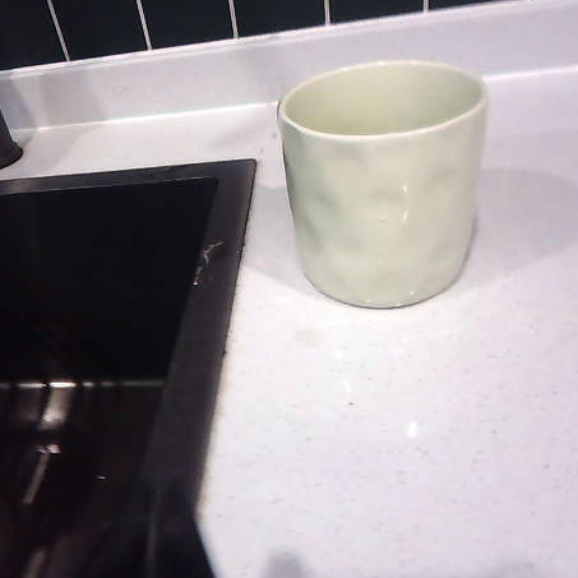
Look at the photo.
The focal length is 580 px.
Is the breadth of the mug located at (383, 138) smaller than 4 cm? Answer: nope
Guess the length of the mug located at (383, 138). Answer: It measures roughly 12.3 cm.
